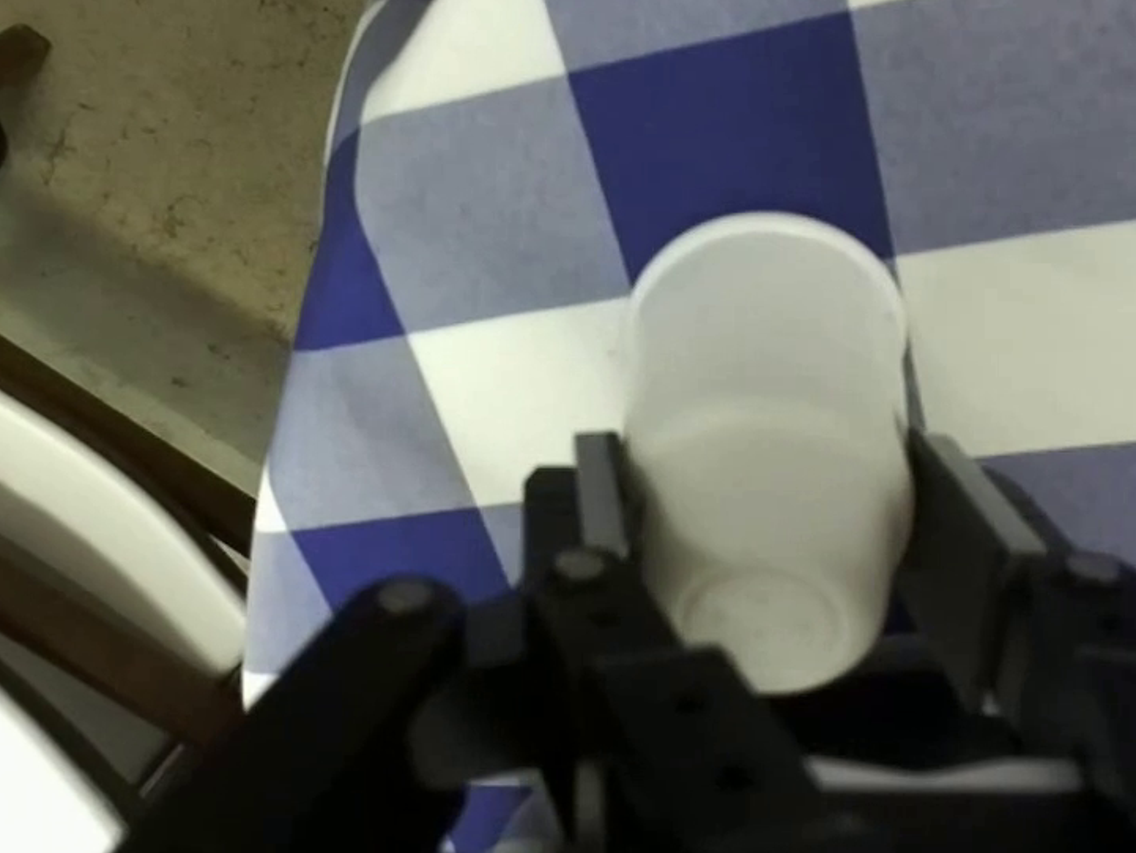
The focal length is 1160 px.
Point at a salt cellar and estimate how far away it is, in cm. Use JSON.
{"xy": [772, 424], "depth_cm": 15.4}
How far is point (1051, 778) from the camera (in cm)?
10.2
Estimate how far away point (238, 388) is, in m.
1.48
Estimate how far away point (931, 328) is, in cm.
19.1
